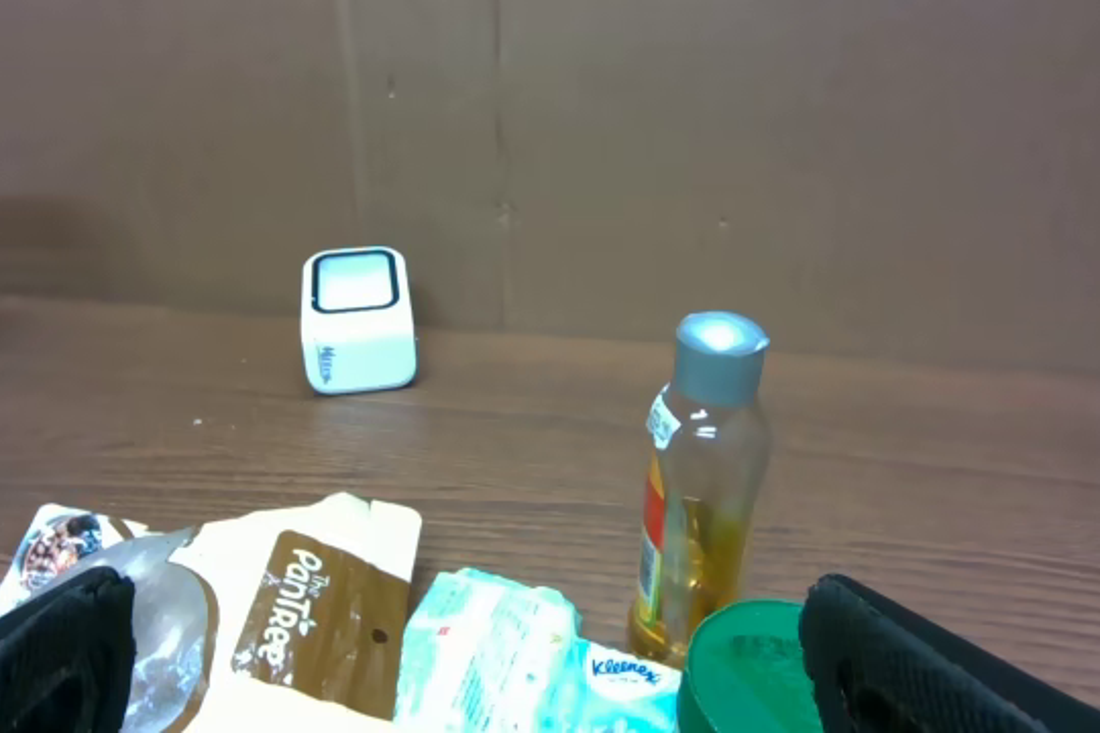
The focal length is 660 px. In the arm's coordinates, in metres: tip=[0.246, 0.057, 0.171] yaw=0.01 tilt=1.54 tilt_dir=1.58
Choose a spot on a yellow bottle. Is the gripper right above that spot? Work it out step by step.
Yellow bottle: at (707, 426)
Going straight down, the gripper lands: below the picture
Gap right in the picture ≈ 0.078 m
Gap up in the picture ≈ 0.135 m
Picture right, in the arm's axes = (cos(yaw), sin(yaw)) = (cos(0.01), sin(0.01)) = (1.000, 0.010)
Picture up, in the arm's axes = (-sin(yaw), cos(yaw)) = (-0.010, 1.000)
Move = gap right × picture right + gap up × picture up = 0.078 × (1.000, 0.010) + 0.135 × (-0.010, 1.000) = (0.077, 0.136) m
Target = tip + move = (0.246, 0.057) + (0.077, 0.136) = (0.323, 0.193) m
Length of the move = √(0.077² + 0.136²) = 0.156 m
Lined up (within 0.02 m)? 0.156 ≥ 0.02, so no
